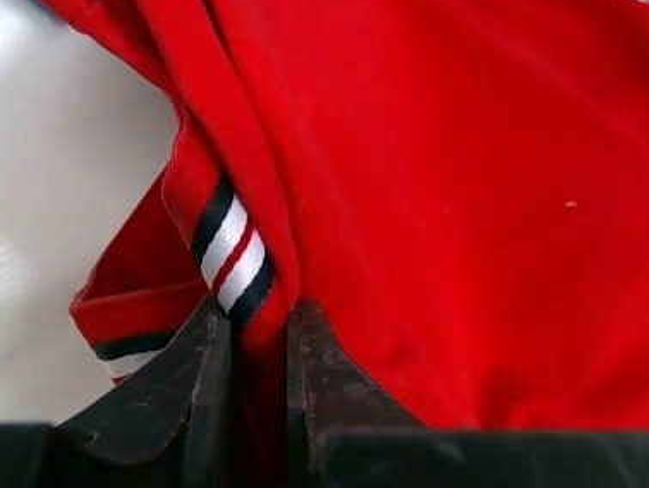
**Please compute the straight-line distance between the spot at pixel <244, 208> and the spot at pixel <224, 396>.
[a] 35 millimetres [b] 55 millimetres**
[a]

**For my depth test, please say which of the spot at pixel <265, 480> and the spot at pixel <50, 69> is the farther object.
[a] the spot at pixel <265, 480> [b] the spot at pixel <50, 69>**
[b]

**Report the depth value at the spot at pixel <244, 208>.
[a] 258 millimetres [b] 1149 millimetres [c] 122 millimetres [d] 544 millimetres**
[c]

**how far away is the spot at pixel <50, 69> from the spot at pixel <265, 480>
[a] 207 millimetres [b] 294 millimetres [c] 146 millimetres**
[a]

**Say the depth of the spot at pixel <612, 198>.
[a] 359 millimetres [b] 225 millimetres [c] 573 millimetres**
[b]

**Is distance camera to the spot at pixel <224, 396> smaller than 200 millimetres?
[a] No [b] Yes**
[b]

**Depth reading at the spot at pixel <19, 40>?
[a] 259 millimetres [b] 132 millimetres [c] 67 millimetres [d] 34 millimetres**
[a]

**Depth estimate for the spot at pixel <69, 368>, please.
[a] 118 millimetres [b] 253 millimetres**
[b]

